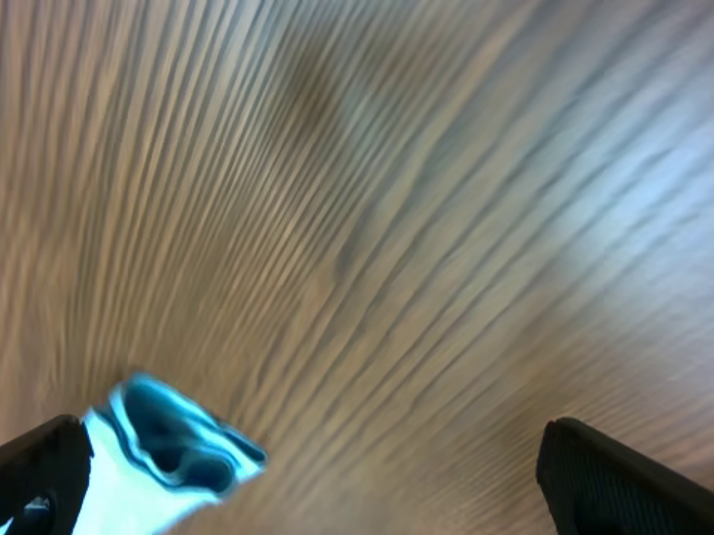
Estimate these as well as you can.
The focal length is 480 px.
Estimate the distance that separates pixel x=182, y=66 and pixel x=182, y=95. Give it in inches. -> 0.4 inches
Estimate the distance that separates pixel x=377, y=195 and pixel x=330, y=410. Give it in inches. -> 4.7 inches
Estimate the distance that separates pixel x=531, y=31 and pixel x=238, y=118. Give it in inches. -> 3.5 inches
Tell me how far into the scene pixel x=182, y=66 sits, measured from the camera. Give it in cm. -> 14.5 centimeters
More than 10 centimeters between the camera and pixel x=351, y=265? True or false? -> True
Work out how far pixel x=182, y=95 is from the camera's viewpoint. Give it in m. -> 0.150 meters
